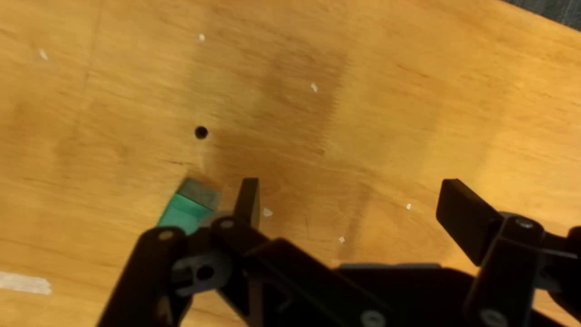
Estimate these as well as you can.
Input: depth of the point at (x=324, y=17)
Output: 25.9 cm
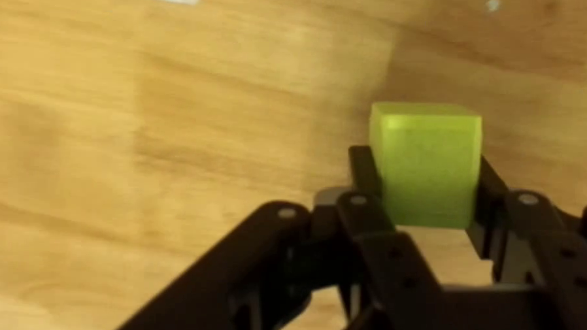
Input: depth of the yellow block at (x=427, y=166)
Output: 13.9 cm
